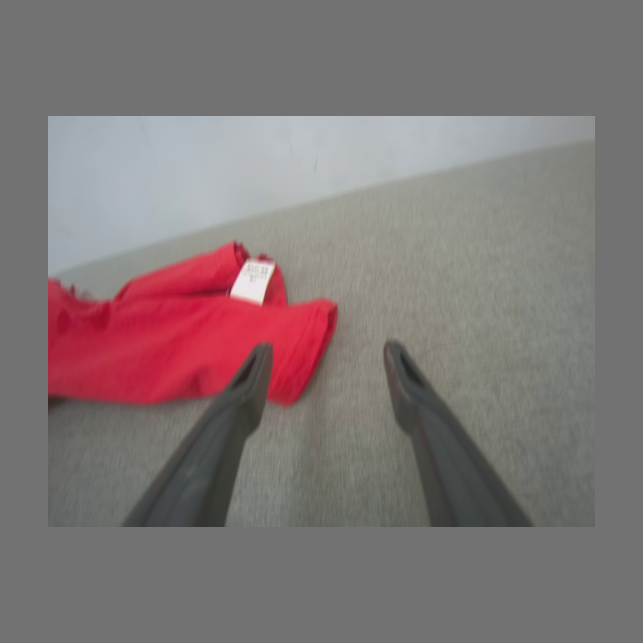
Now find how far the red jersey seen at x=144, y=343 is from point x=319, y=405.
Somewhere around 0.13 meters.
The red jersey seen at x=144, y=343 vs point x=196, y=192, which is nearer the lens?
The red jersey seen at x=144, y=343 is the nearer one.
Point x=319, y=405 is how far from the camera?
Close to 0.16 meters.
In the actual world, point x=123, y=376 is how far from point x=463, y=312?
roughly 0.22 meters
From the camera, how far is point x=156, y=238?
Approximately 0.60 meters.
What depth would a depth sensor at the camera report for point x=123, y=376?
I'd estimate 0.18 meters.
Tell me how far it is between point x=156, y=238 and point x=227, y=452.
Just about 0.65 meters.
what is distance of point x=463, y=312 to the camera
About 0.17 meters from the camera.
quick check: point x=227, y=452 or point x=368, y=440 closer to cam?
Point x=227, y=452 is nearer.
